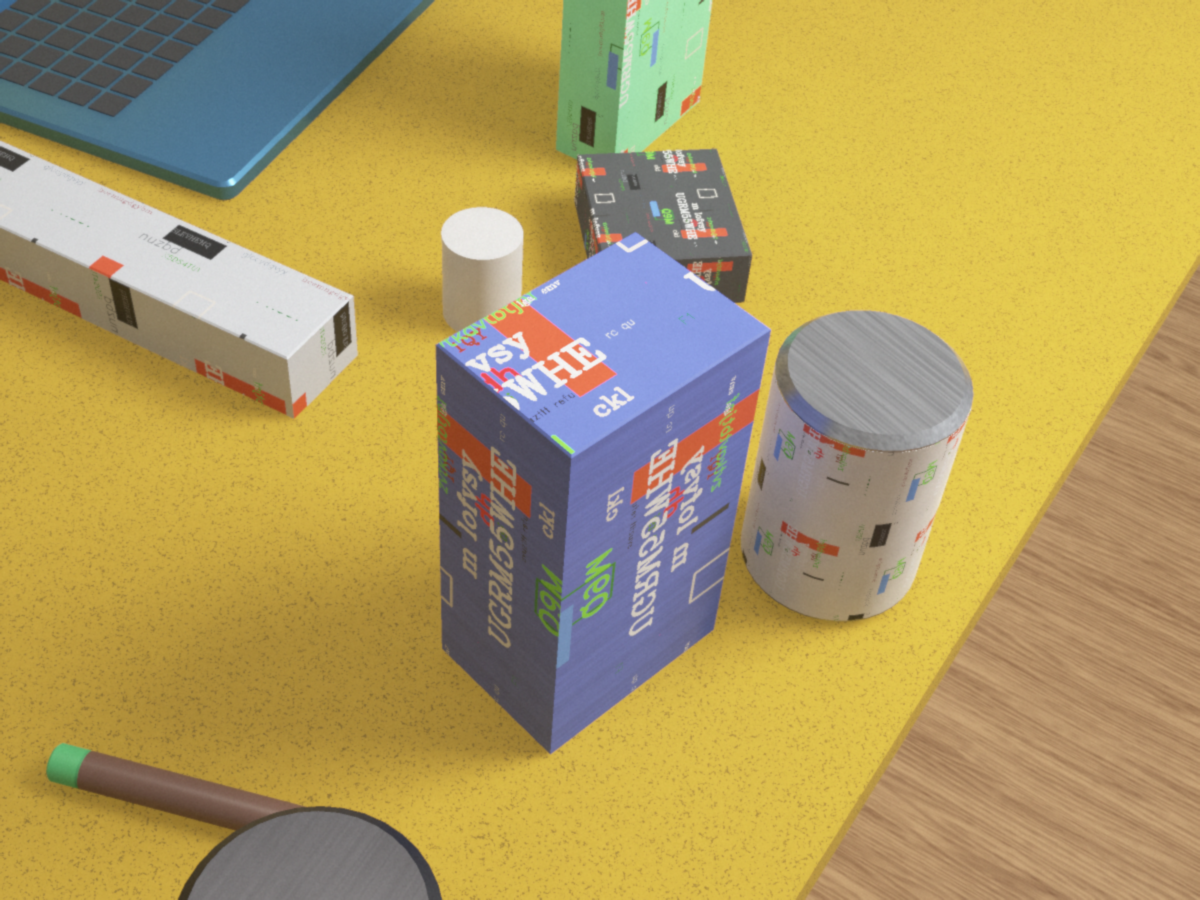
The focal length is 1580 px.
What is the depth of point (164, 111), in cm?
82.8
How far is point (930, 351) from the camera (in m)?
0.593
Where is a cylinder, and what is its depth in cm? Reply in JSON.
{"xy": [480, 264], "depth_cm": 71.0}
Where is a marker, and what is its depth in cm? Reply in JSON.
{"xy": [159, 788], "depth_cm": 55.6}
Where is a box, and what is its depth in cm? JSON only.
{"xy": [666, 211], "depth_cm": 76.5}
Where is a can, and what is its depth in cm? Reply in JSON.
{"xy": [852, 462], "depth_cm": 56.9}
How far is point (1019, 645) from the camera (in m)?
1.487
